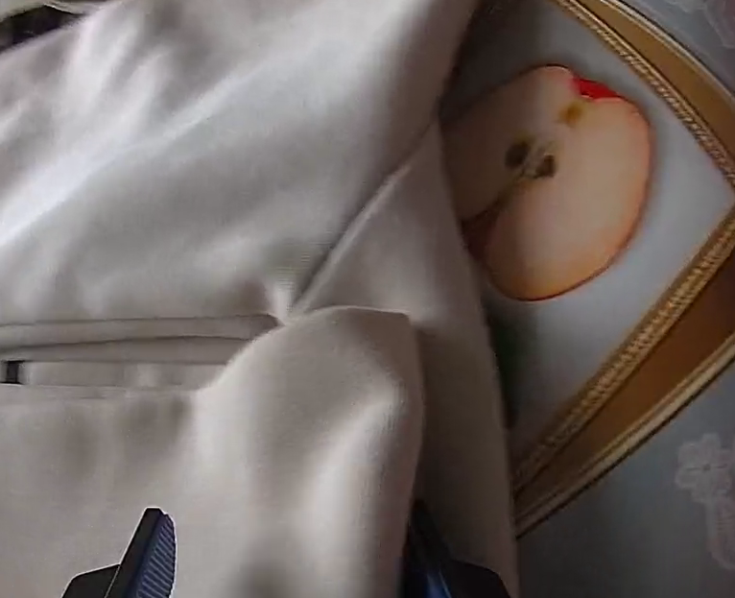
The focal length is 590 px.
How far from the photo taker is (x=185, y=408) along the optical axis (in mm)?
146

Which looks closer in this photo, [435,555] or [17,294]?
[435,555]

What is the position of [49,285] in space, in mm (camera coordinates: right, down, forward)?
(-98, -6, 165)

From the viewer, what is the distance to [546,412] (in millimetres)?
127

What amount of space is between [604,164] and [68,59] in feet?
0.725

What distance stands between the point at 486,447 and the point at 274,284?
2.60 inches

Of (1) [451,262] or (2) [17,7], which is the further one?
(2) [17,7]

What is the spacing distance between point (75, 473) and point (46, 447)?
15 mm

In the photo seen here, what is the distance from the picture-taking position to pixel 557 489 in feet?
0.392

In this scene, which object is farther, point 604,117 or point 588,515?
point 604,117

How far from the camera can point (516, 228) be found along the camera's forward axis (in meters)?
0.145

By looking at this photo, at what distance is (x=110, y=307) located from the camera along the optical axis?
0.163m

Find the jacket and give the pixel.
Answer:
(114, 204)

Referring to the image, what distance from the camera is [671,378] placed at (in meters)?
0.117

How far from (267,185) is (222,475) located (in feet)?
0.241

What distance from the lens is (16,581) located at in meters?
0.146

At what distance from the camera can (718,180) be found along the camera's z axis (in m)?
0.125

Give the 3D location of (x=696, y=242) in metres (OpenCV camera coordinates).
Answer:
(0.077, -0.015, 0.124)
